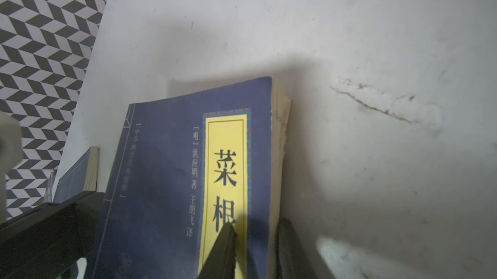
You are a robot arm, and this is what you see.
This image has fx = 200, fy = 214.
left-right and up-down from the gripper's centerline to the label at (225, 149) (centimetres) ... 0.5 left / 2.5 up
the label at (225, 149) distance along gripper axis (centimetres) ... 2.4
